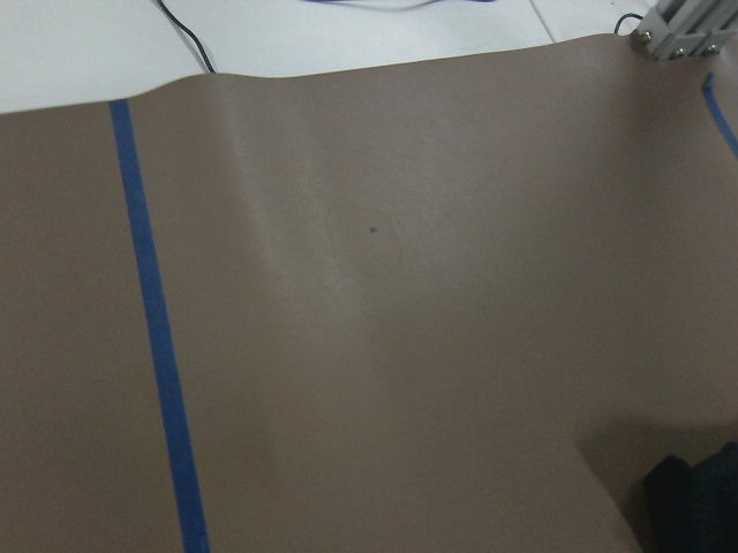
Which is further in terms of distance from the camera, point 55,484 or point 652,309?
point 652,309

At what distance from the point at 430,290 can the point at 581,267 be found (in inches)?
3.75

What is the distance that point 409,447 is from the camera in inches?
10.23

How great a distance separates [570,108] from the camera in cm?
36.8

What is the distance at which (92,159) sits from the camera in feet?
0.962

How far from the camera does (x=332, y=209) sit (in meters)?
0.306

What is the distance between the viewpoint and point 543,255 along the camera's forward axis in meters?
0.317

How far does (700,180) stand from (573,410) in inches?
7.72

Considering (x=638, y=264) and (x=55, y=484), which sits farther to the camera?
(x=638, y=264)

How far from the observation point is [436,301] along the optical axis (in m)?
0.294

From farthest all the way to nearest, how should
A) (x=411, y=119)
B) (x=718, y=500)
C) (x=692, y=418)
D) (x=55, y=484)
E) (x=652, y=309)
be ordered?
(x=411, y=119), (x=652, y=309), (x=692, y=418), (x=718, y=500), (x=55, y=484)

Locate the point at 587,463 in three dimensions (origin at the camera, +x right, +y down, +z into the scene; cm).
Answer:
(11.0, 9.3, 27.1)

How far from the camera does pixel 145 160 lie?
298 mm

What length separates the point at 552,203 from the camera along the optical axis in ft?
1.094

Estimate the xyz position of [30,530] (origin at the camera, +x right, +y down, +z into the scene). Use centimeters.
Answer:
(-14.1, 10.4, 22.1)

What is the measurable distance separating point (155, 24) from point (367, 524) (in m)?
0.449

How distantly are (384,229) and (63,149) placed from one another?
18.1cm

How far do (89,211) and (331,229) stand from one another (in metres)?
0.127

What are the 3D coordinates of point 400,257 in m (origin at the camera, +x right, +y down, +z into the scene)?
(0.017, -0.012, 0.301)

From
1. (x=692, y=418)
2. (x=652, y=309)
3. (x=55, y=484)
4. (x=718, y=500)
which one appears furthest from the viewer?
(x=652, y=309)

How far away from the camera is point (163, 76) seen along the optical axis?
1.482 ft

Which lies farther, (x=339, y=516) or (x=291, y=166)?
(x=291, y=166)

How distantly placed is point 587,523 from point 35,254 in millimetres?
303
